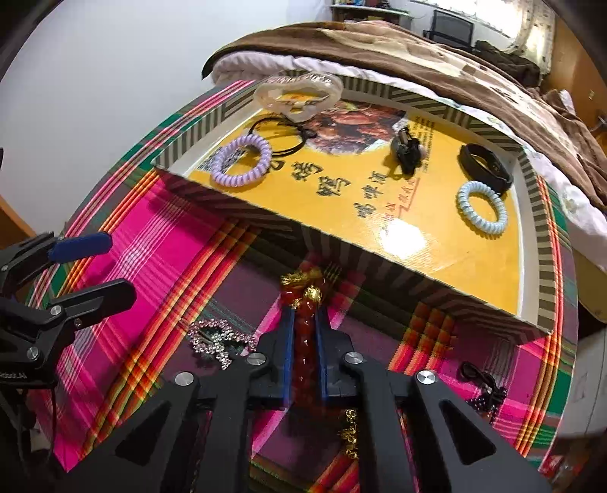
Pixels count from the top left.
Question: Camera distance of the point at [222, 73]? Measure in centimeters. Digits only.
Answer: 57.8

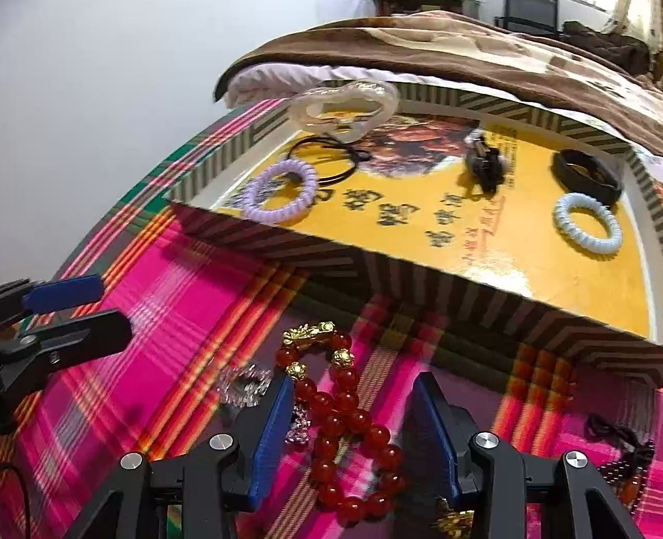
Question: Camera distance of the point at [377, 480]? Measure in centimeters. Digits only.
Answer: 9.8

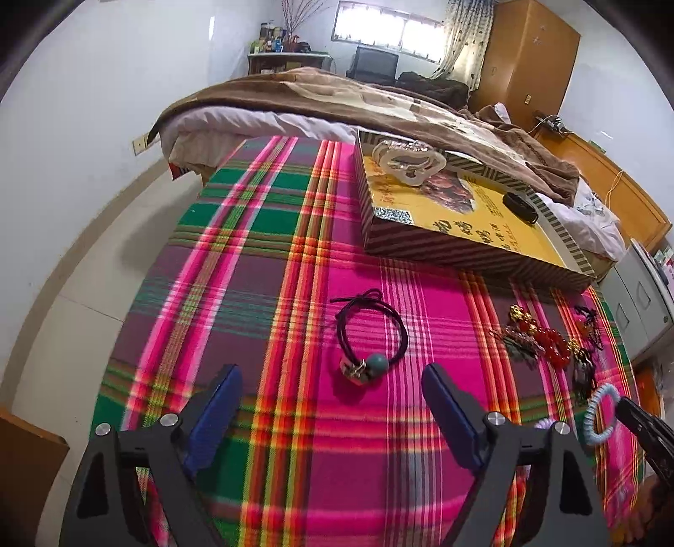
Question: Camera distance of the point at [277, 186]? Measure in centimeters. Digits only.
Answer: 24.8

